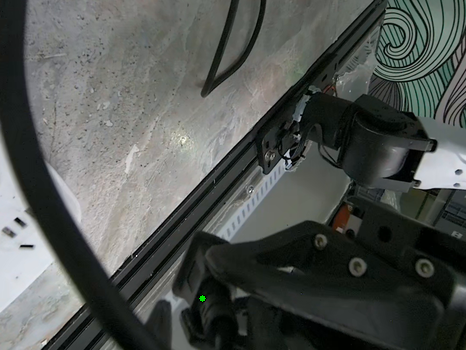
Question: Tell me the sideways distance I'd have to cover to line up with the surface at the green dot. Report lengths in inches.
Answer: 0.1 left

